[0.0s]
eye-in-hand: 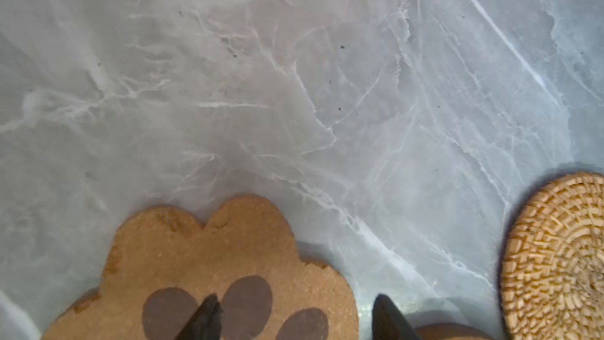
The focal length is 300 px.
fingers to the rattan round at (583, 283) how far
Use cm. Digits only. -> 16.2
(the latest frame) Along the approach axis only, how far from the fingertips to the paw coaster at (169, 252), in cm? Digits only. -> 2.2
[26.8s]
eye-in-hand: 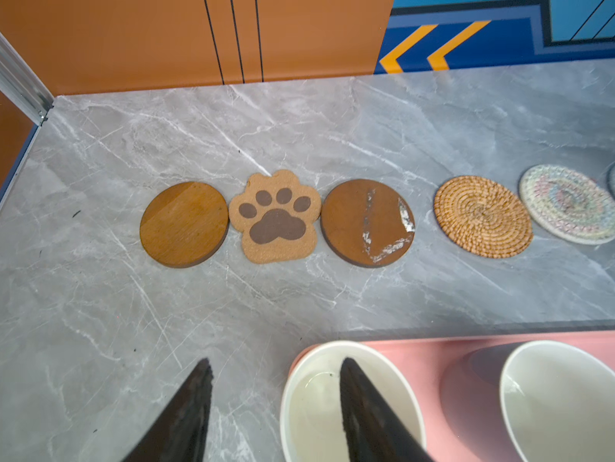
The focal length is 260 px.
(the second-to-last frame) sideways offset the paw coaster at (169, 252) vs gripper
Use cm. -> 4.7 left
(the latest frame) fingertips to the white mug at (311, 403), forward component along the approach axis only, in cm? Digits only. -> 8.2
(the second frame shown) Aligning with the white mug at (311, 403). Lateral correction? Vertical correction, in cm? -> 3.4 right and 15.3 down
